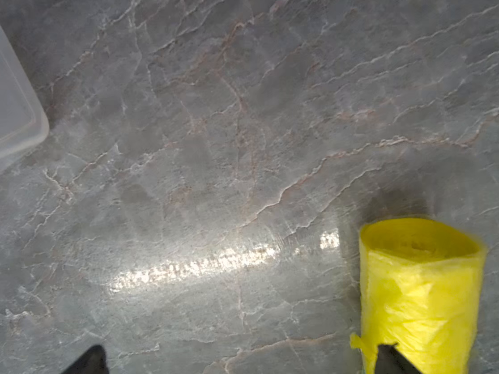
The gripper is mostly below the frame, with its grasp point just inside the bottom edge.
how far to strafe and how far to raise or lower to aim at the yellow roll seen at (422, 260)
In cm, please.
7.7 centimeters to the right; 0.8 centimeters up
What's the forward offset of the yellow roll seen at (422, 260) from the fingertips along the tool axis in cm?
4.0 centimeters
